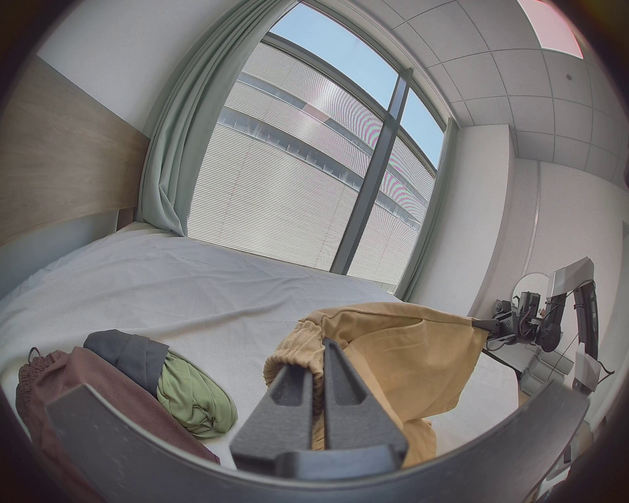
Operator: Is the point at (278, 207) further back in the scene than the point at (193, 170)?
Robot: Yes.
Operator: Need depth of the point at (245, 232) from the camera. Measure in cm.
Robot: 111.7
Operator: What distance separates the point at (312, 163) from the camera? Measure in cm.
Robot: 120.8
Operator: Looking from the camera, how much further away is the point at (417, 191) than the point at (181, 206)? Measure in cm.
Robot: 97.8
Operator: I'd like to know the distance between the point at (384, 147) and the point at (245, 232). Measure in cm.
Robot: 146.1
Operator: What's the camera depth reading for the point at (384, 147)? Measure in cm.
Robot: 138.8
